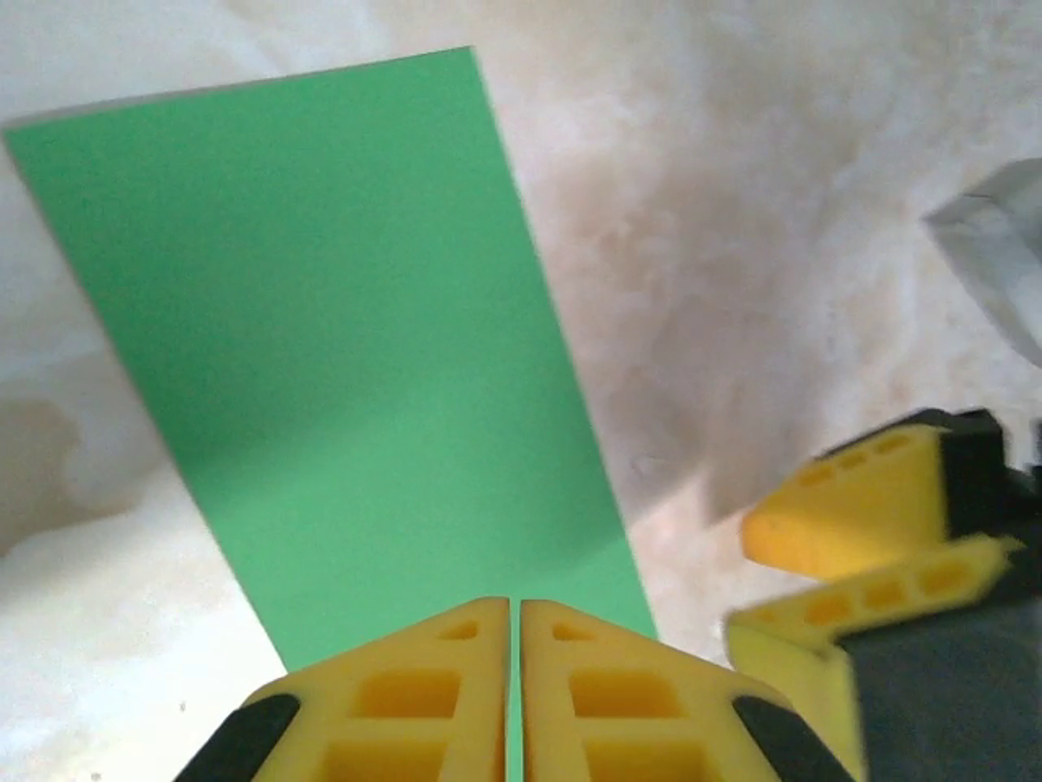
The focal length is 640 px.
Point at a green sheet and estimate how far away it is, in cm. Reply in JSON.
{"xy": [302, 256], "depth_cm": 13.2}
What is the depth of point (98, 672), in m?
0.114
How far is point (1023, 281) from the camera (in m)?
0.127
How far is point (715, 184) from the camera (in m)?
0.209
